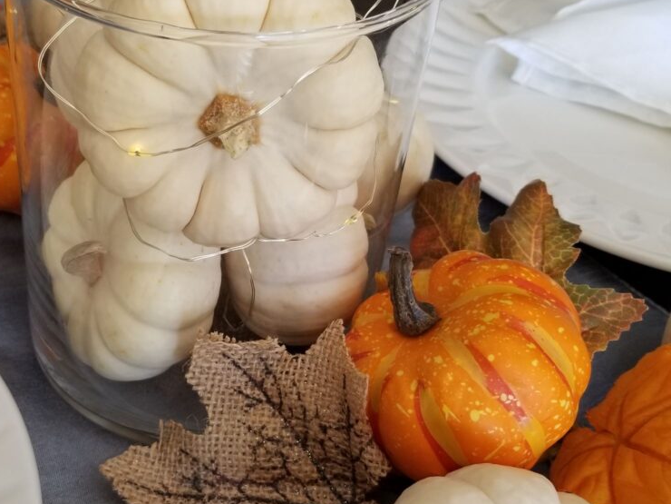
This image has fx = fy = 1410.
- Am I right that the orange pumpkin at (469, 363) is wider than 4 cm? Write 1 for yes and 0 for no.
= 1
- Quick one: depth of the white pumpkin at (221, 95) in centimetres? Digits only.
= 47.0
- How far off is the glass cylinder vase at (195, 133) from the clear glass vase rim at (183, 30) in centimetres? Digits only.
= 4.4
